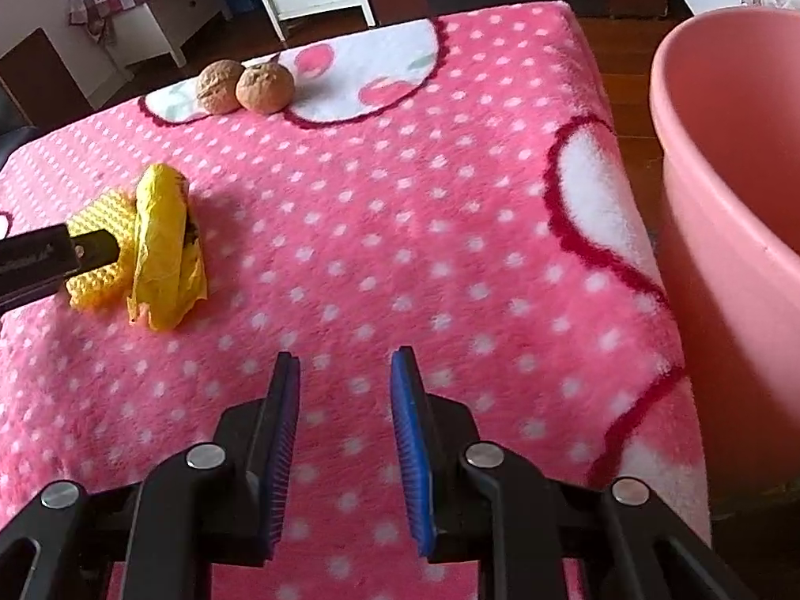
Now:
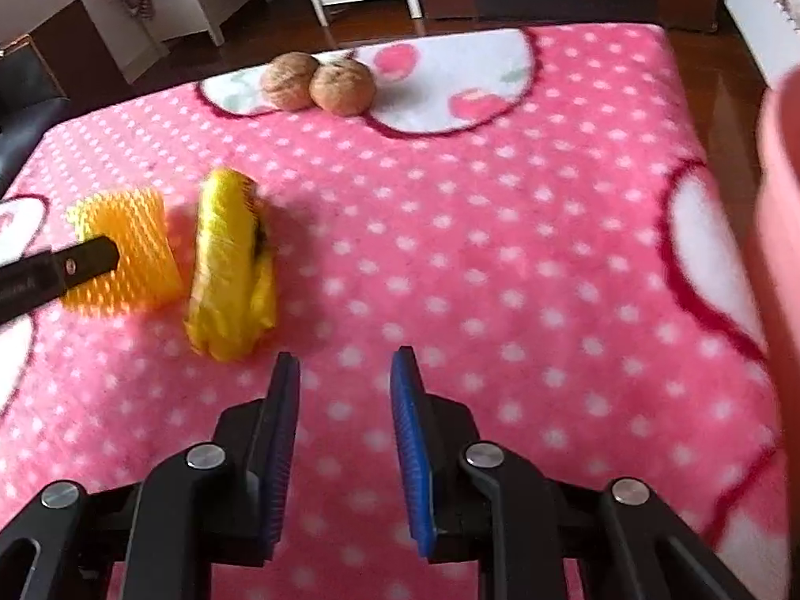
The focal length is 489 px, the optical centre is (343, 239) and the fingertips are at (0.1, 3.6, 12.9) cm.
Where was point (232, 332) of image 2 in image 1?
[164, 309]
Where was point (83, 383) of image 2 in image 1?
[39, 368]
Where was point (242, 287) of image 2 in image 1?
[175, 271]
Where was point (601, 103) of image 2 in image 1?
[500, 77]
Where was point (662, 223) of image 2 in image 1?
[550, 175]
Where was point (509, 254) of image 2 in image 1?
[404, 218]
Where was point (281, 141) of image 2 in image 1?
[211, 141]
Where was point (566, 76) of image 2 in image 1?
[469, 56]
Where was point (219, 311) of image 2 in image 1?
[154, 292]
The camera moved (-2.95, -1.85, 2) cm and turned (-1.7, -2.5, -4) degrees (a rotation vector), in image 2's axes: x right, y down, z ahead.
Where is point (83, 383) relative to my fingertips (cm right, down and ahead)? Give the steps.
Same point in image 1: (39, 368)
Lens distortion: large, but it mostly cancels out here
Without the rotation = (39, 368) rotated by (1.7, 2.5, 4) degrees = (62, 329)
Parallax in y = 329 - 383 = -54 px
Pixels from centre = 329 - 239 = 90 px
Depth = (focal length * move down - pixels from centre * move ahead) / parallax = (489 * (-1.85) - 90 * 2) / (-54) = (-904.65 - 180) / (-54) = -1084.65 / (-54) = 20.1 cm
Right of the camera ≈ -12.4 cm
Down from the camera ≈ 6.8 cm
Offset = (right, down, depth) - fingertips = (-12.4, 6.8, 20.1) - (0.1, 3.6, 12.9) = (-12.5, 3.2, 7.2) cm
Between the fingers? no
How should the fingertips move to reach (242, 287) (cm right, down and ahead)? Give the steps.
Same point in image 1: (175, 271)
Lens distortion: too large to triangulate
Depth ≈ 19.0 cm
Right of the camera = (x - centre x) * depth / focal length = (242 - 343) * 19.0 / 489 = -3.9 cm
Down from the camera = (y - centre y) * depth / focal length = (287 - 239) * 19.0 / 489 = 1.9 cm
Offset = (right, down, depth) - fingertips = (-3.9, 1.9, 19.0) - (0.1, 3.6, 12.9) = (-4.0, -1.7, 6.1) cm
Between the fingers? no
